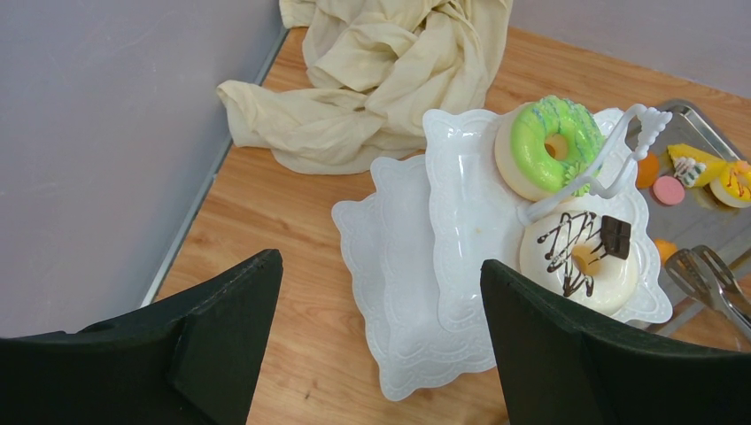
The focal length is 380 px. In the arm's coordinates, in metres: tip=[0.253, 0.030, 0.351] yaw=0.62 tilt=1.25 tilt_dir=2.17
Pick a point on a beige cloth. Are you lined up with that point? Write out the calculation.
Beige cloth: at (402, 55)
Spot straight below the gripper: (361, 334)
Error right in the image ≈ 0.035 m
Error up in the image ≈ 0.339 m
Image right, in the arm's axes = (cos(yaw), sin(yaw)) = (cos(0.62), sin(0.62)) = (0.814, 0.581)
Image up, in the arm's axes = (-sin(yaw), cos(yaw)) = (-0.581, 0.814)
Move = error right * image right + error up * image up = 0.035 * (0.814, 0.581) + 0.339 * (-0.581, 0.814) = (-0.168, 0.296) m
Target = tip + move = (0.253, 0.030) + (-0.168, 0.296) = (0.085, 0.326) m
Distance to move = sqrt((-0.168)^2 + 0.296^2) = 0.340 m
Lined up (within 0.02 m)? 0.340 >= 0.02, so no
